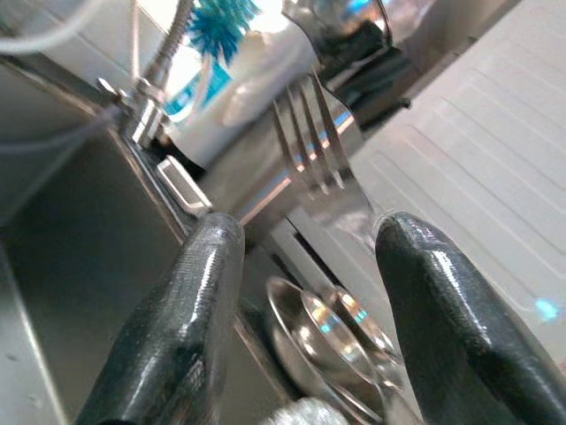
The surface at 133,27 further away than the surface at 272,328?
yes

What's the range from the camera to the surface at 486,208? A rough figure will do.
around 26 inches

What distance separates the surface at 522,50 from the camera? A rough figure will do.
around 27 inches

